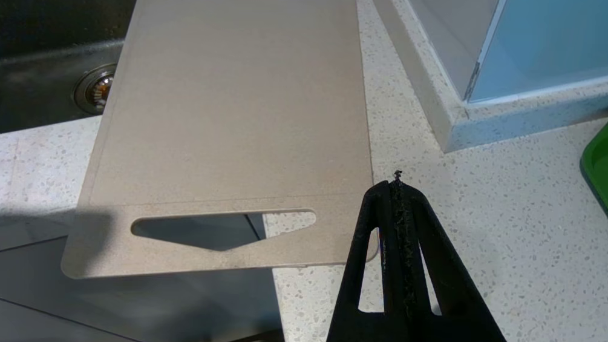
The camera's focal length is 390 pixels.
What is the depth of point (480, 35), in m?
0.28
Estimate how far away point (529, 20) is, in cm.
27.1
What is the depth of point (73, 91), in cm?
65.9
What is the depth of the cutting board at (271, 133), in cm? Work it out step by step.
Real span ≈ 25.7 cm
Edge pixels: (98, 133), (368, 133)
Span in pixels = 368 - 98 = 270 px
Distance = focal length × real span / span in pixels = 390 × 25.7 / 270 = 37.1 cm
